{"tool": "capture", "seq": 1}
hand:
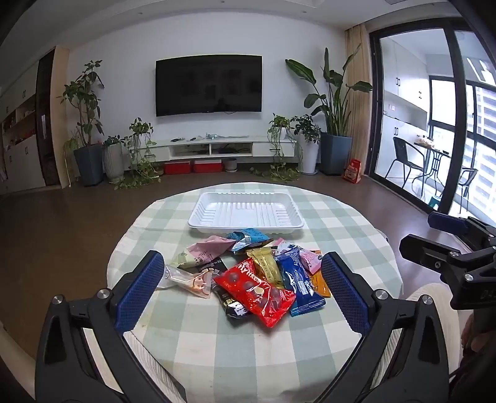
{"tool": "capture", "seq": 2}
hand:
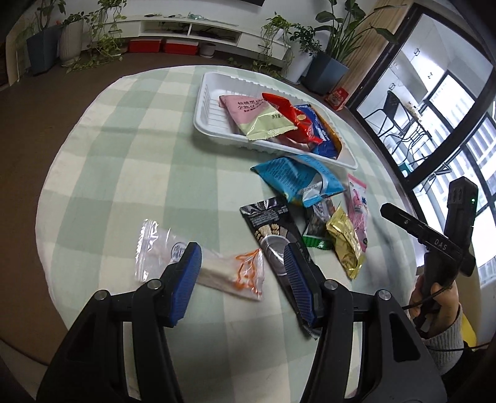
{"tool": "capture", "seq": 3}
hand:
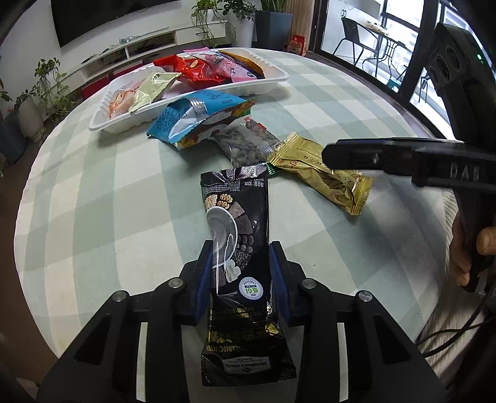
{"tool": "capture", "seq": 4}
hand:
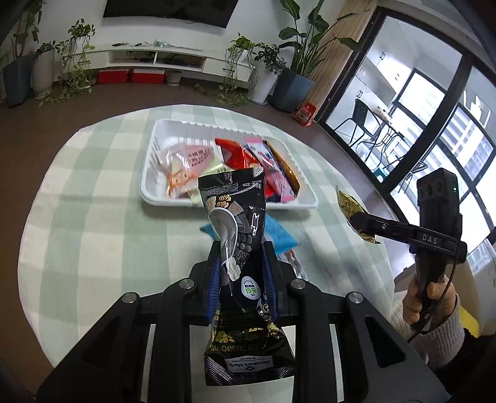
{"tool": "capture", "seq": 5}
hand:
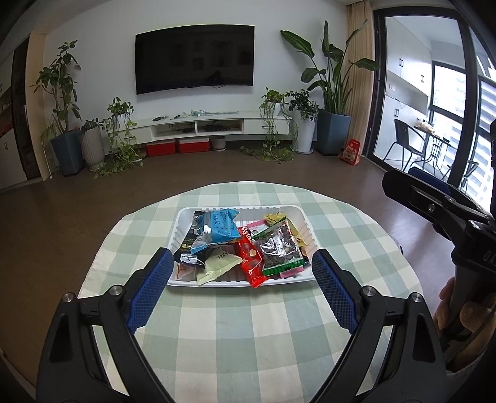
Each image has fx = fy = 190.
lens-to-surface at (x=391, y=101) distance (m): 1.832
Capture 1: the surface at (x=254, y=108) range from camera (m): 2.246
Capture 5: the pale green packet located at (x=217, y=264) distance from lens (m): 0.279
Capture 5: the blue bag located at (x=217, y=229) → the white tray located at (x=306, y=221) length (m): 0.202
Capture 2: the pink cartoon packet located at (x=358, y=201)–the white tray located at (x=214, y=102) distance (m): 0.280
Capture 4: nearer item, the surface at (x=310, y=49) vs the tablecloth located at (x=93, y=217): tablecloth located at (x=93, y=217)
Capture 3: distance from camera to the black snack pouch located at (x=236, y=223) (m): 0.116
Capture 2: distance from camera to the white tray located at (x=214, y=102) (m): 0.292
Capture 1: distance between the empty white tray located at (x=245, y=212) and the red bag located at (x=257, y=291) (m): 0.310
